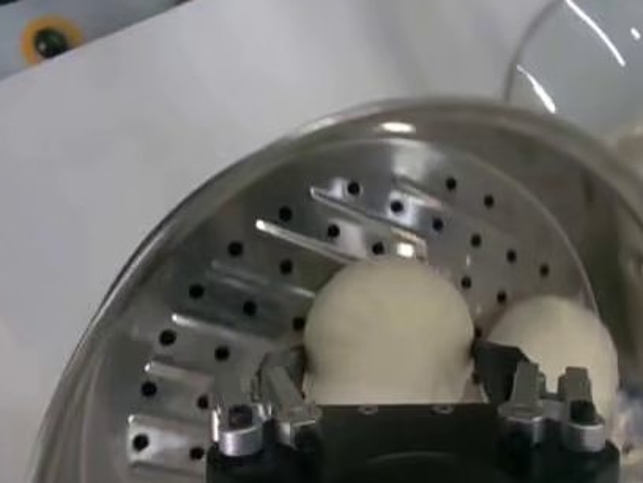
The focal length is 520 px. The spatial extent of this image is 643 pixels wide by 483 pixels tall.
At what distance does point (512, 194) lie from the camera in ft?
0.914

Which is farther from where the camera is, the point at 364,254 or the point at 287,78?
the point at 287,78

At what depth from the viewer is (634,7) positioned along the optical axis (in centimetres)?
47.2

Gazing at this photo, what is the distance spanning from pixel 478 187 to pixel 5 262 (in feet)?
0.980

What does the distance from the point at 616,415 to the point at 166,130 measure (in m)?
0.342

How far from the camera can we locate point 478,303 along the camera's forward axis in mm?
277

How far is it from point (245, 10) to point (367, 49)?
0.319 feet

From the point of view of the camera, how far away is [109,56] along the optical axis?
360mm

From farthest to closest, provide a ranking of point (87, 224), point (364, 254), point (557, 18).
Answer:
point (557, 18)
point (87, 224)
point (364, 254)

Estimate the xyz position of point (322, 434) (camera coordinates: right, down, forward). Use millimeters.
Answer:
(1, 56, 151)

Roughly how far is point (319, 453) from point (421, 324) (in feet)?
0.291

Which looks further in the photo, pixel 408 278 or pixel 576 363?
pixel 576 363

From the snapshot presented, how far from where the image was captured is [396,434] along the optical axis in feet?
0.488

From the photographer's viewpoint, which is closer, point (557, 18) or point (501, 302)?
point (501, 302)

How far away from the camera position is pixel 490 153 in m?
0.260

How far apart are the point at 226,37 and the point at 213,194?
0.251 metres

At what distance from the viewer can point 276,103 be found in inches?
15.37

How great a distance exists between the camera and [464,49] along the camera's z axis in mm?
429

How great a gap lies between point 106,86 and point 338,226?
0.209 m

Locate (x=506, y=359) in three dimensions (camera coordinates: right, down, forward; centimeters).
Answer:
(7.3, 4.6, 20.0)

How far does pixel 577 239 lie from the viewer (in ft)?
0.921

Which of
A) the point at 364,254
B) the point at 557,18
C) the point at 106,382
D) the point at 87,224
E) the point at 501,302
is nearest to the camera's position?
the point at 106,382

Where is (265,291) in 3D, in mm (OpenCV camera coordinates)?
(-25, 23, 244)
